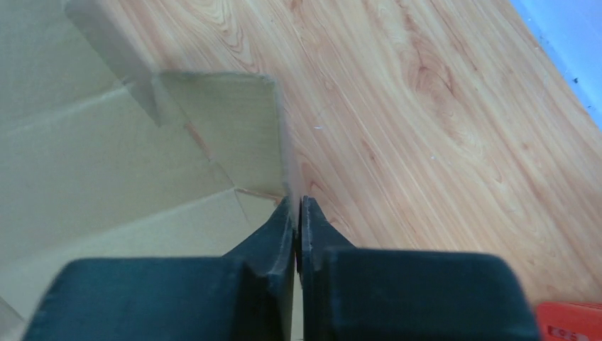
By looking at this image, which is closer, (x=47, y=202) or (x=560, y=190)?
(x=47, y=202)

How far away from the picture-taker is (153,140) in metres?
0.295

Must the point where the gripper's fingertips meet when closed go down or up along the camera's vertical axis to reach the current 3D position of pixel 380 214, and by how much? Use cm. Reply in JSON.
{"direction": "down", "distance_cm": 2.8}

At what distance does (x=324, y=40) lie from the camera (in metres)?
0.327

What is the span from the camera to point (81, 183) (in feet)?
0.903

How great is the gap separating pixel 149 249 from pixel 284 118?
18.0cm

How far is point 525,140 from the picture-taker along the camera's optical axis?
0.339 m

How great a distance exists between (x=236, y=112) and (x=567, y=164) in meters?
0.371

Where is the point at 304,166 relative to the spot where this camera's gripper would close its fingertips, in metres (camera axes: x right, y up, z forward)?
(0.012, 0.020, 0.151)

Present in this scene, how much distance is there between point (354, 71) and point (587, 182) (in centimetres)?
29.1

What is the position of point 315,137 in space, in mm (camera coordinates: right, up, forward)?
(18, 31, 307)

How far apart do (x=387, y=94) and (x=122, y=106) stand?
268 mm

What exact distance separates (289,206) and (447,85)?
29.2 cm

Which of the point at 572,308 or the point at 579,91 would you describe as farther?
the point at 579,91

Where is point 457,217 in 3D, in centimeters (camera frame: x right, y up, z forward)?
(16.5, -5.1, 31.2)

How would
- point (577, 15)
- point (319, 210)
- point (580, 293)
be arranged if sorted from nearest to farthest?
1. point (319, 210)
2. point (580, 293)
3. point (577, 15)

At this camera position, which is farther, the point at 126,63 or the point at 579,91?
the point at 579,91

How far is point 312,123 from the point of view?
31.0cm

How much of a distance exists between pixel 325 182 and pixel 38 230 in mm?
259

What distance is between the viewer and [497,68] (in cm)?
35.0

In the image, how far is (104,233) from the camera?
0.910ft

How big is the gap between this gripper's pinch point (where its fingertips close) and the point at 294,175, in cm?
14.9

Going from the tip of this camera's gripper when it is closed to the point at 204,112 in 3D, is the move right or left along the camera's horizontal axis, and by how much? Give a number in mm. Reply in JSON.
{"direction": "left", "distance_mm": 88}

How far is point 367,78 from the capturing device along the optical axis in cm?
32.6

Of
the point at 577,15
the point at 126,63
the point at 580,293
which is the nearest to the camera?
the point at 126,63

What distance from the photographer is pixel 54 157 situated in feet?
0.890

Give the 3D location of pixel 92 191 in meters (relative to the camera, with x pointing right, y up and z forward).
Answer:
(-0.188, -0.021, 0.277)
